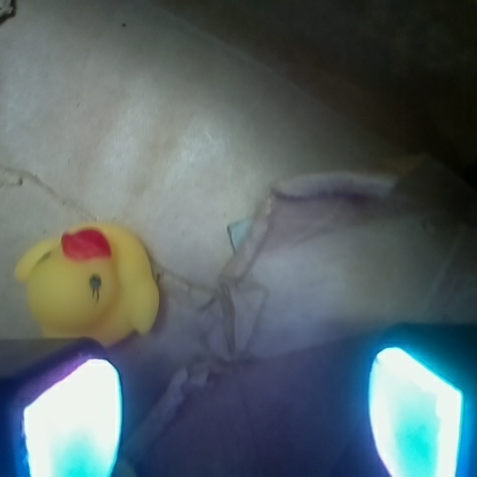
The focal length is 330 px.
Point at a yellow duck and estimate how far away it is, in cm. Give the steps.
Location: (90, 285)
Opposite edges: (30, 306), (150, 267)
Span in pixels = √((150 − 30)² + (306 − 267)²) = 126 px
True span ≈ 2.8 cm
Depth = focal length × true span ÷ span in pixels = 330 × 2.8 ÷ 126 = 7.3 cm
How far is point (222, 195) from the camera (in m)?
0.094
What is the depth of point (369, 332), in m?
0.092
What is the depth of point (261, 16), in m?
0.094
